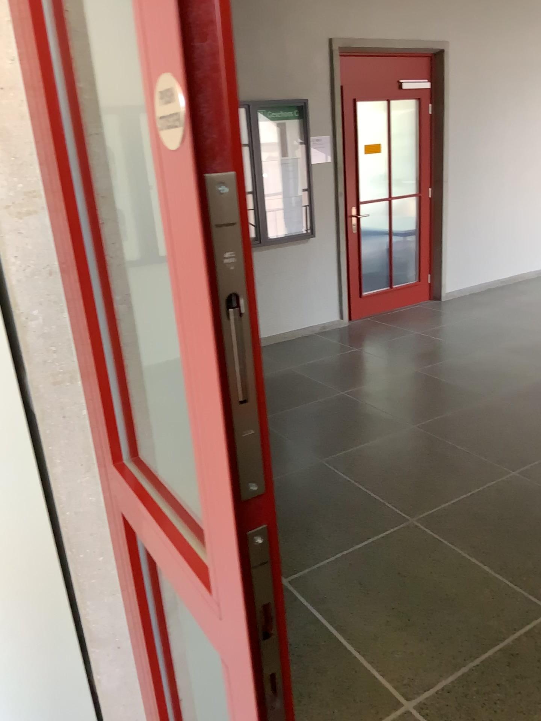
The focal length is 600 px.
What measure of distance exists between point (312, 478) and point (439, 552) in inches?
31.5

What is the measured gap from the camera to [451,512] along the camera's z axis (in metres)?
2.69

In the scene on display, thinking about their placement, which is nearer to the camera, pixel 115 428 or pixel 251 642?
pixel 251 642

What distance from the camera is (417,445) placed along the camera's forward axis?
131 inches

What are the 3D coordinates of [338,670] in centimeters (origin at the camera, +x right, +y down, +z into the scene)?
(22, 102, 192)

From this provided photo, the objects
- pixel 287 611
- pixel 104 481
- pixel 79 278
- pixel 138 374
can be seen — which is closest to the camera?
pixel 79 278

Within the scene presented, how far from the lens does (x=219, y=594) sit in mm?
656

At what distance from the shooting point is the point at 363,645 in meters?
2.01

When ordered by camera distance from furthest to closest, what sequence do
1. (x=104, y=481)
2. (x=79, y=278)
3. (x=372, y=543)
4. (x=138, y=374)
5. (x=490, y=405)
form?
(x=490, y=405) > (x=372, y=543) > (x=138, y=374) > (x=104, y=481) > (x=79, y=278)

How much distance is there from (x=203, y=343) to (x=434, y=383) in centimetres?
382

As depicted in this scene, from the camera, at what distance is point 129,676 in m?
1.34

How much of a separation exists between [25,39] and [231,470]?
2.44ft

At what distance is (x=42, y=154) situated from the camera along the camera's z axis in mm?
937

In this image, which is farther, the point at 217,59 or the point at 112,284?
the point at 112,284

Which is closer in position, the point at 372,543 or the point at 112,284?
the point at 112,284

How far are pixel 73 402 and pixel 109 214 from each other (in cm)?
36

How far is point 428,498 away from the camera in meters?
2.81

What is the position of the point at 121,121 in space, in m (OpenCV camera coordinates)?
(-0.28, -0.44, 1.14)

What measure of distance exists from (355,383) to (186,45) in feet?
12.8

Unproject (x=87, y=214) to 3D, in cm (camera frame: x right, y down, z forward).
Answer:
(-29, -22, 95)

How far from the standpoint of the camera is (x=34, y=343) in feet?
3.61

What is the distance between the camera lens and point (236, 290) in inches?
21.5

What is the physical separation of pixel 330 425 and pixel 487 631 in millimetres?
1739
